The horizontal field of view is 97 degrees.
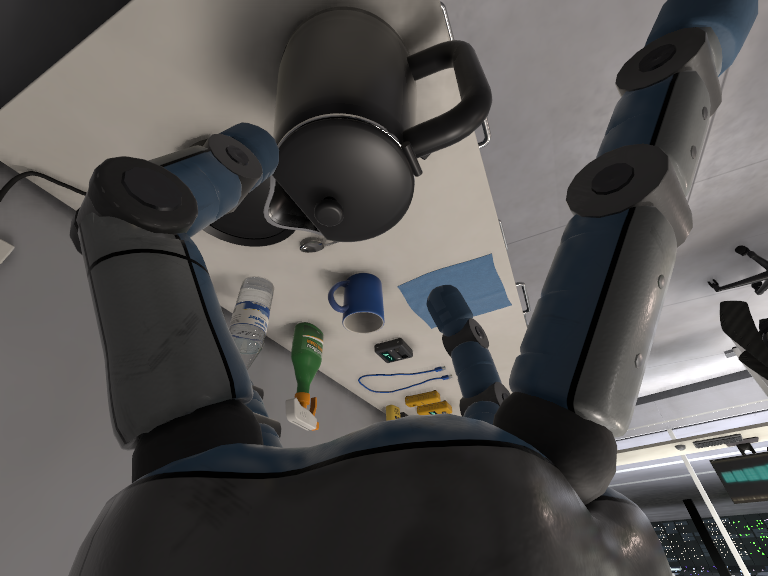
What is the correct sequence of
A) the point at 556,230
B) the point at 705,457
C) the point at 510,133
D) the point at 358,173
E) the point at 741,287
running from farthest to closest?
the point at 705,457 > the point at 741,287 > the point at 556,230 > the point at 510,133 > the point at 358,173

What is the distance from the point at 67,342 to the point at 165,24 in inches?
17.01

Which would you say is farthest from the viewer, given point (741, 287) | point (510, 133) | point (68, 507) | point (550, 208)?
point (741, 287)

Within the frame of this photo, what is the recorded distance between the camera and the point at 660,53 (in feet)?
0.20

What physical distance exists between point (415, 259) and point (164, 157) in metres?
0.59

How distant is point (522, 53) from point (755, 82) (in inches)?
36.49

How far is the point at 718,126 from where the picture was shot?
1412mm

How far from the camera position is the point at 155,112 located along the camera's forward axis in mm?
420

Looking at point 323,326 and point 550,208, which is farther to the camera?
point 550,208

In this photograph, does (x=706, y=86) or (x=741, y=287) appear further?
(x=741, y=287)

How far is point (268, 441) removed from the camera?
0.343 feet

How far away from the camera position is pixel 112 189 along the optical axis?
0.05 m

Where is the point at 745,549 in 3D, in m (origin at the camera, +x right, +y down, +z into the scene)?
(19.371, 14.013, 18.254)

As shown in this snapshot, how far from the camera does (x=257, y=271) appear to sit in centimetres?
65.7

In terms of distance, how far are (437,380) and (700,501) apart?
1571.3 centimetres

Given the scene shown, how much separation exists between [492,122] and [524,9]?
1.174 feet

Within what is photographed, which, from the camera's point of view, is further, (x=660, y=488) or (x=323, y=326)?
(x=660, y=488)

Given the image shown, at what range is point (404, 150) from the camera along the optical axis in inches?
10.09

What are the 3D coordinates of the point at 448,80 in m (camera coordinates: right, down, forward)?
(0.077, -0.247, 0.405)

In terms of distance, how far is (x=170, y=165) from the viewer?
0.06 meters

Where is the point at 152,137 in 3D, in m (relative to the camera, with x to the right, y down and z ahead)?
(-0.302, -0.196, 0.444)

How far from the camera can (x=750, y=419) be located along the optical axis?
356.3 cm

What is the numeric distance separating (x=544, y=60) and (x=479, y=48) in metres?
0.24
